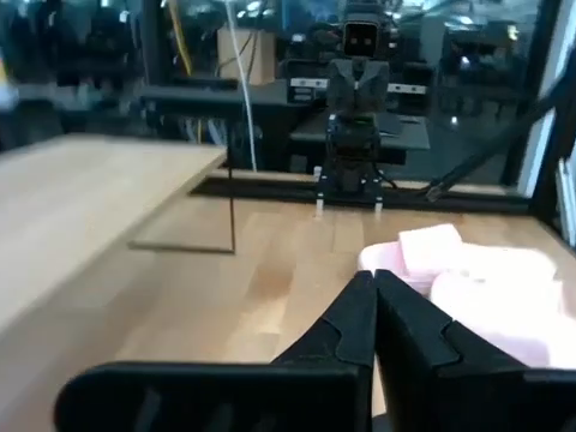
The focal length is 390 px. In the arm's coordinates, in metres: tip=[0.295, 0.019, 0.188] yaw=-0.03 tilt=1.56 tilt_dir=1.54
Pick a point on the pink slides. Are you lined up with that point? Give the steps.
Pink slides: pixel (455, 258)
Where the gripper would land if it went straight down: below the image
Error right in the image ~ 0.138 m
Error up in the image ~ 0.328 m
Image right, in the arm's axes = (cos(yaw), sin(yaw)) = (cos(-0.03), sin(-0.03)) = (1.000, -0.030)
Image up, in the arm's axes = (-sin(yaw), cos(yaw)) = (0.030, 1.000)
Move = error right * image right + error up * image up = 0.138 * (1.000, -0.030) + 0.328 * (0.030, 1.000) = (0.148, 0.324) m
New position = tip + move = (0.295, 0.019) + (0.148, 0.324) = (0.443, 0.343) m
Length of the move = sqrt(0.148**2 + 0.324**2) = 0.356 m
Lined up (within 0.02 m)? 0.356 >= 0.02, so no
